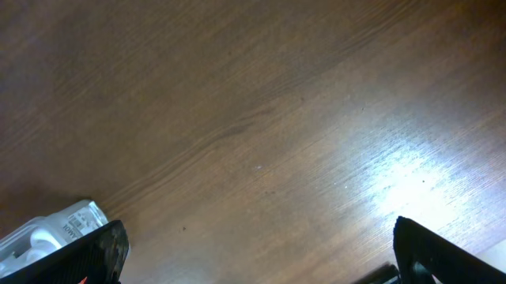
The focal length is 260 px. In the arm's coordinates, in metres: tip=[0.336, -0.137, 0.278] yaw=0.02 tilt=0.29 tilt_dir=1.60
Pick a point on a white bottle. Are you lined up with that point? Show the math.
White bottle: at (50, 232)
Going straight down, the gripper lands at: (252, 137)
Offset right in the picture ~ -0.240 m
Offset up in the picture ~ -0.105 m
Picture right, in the arm's axes = (cos(yaw), sin(yaw)) = (cos(0.02), sin(0.02)) = (1.000, 0.020)
Picture up, in the arm's axes = (-sin(yaw), cos(yaw)) = (-0.020, 1.000)
Move = offset right * picture right + offset up * picture up = -0.240 * (1.000, 0.020) + (-0.105) * (-0.020, 1.000) = (-0.238, -0.110) m
Goal = tip + move = (0.336, -0.137) + (-0.238, -0.110) = (0.098, -0.247) m
Distance to move = sqrt((-0.238)**2 + (-0.110)**2) = 0.262 m
Lined up (within 0.02 m)? 0.262 >= 0.02, so no
